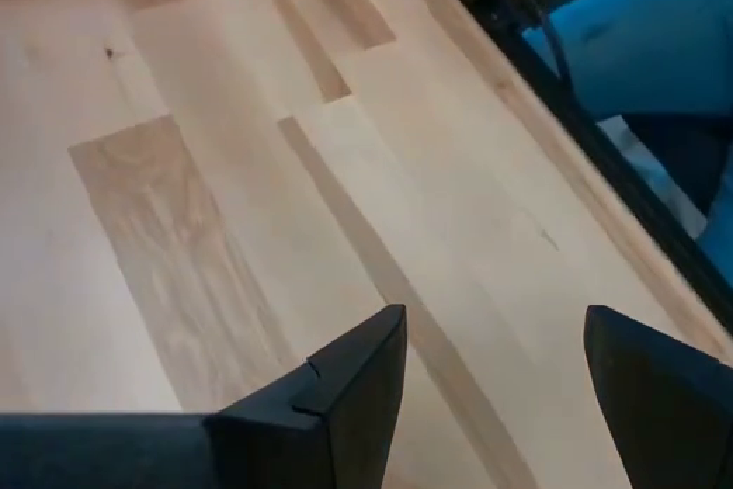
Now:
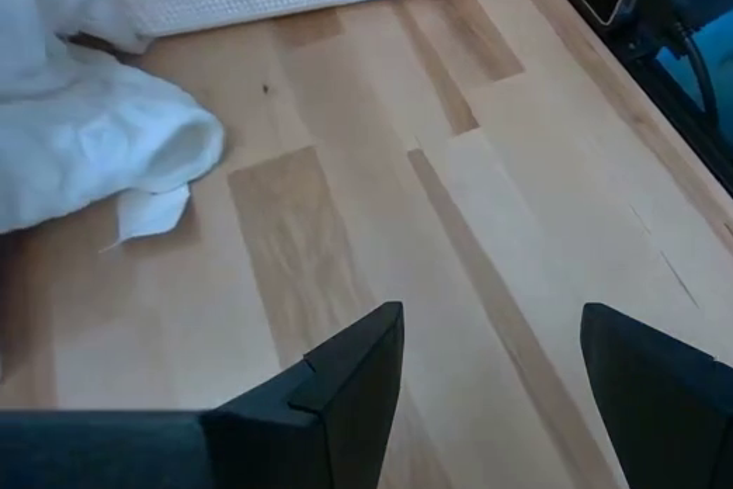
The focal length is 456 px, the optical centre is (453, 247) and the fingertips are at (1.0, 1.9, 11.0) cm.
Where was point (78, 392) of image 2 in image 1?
out of view
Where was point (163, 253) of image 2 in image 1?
out of view
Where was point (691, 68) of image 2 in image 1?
[547, 38]
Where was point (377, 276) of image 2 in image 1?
[255, 248]
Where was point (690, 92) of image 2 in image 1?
[547, 60]
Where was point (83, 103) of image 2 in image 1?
out of view
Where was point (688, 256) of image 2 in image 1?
[550, 211]
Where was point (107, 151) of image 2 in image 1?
out of view
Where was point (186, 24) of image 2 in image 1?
out of view
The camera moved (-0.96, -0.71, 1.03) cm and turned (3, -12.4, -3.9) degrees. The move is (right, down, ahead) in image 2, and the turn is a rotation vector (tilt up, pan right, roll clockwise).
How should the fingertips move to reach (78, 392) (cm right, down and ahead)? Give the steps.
Match in image 1: out of view, so can't triangulate
Depth ~ 18.6 cm
Right of the camera ~ -15.5 cm
Down from the camera ~ 6.0 cm
Offset = (right, down, depth) - fingertips = (-15.5, 6.0, 18.6) - (1.0, 1.9, 11.0) = (-16.5, 4.1, 7.6) cm
Between the fingers? no
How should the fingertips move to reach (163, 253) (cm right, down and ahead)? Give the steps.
Match in image 1: out of view, so can't triangulate
Depth ~ 21.4 cm
Right of the camera = (x - centre x) * depth / focal length = (163 - 453) * 21.4 / 456 = -13.6 cm
Down from the camera = (y - centre y) * depth / focal length = (253 - 247) * 21.4 / 456 = 0.3 cm
Offset = (right, down, depth) - fingertips = (-13.6, 0.3, 21.4) - (1.0, 1.9, 11.0) = (-14.6, -1.6, 10.4) cm
Between the fingers? no
